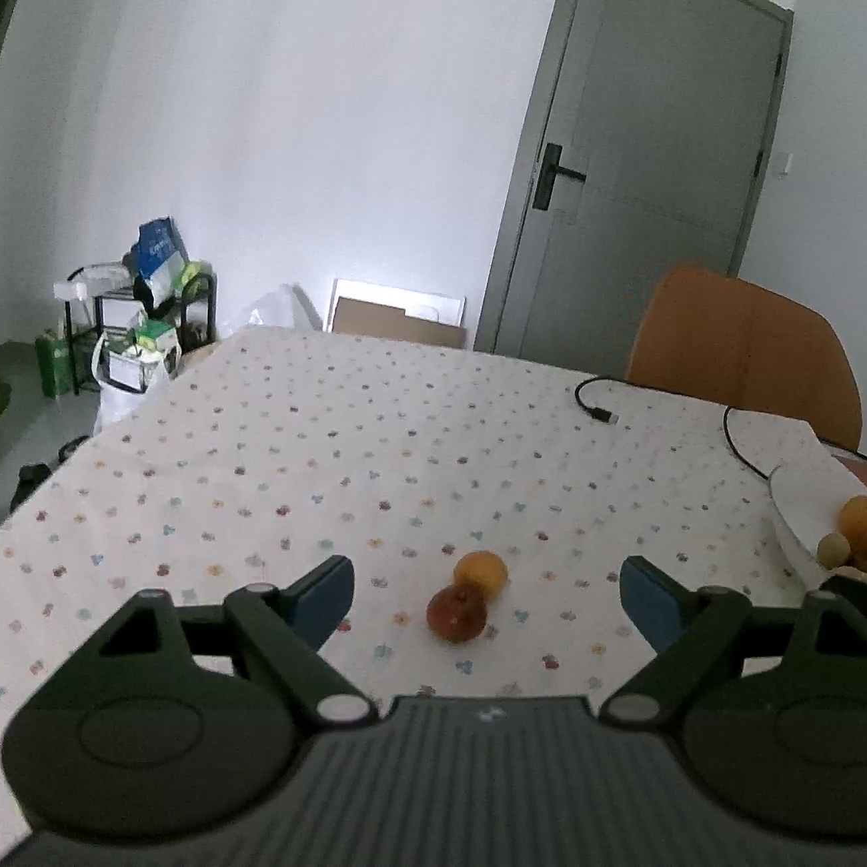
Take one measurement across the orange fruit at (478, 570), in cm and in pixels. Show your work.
Actual size ≈ 2.4 cm
Endpoints: (460, 559), (505, 586)
Size in the image = √((505 − 460)² + (586 − 559)²) = 52 px
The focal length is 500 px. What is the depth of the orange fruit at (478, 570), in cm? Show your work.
Depth = focal length × actual size ÷ size in the image = 500 × 2.4 ÷ 52 = 23.1 cm
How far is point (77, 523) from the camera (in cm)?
18.3
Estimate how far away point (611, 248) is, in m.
1.55
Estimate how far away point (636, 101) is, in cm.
130.9
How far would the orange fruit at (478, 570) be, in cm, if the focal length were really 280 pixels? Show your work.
Depth = focal length × actual size ÷ size in the image = 280 × 2.4 ÷ 52 = 12.9 cm
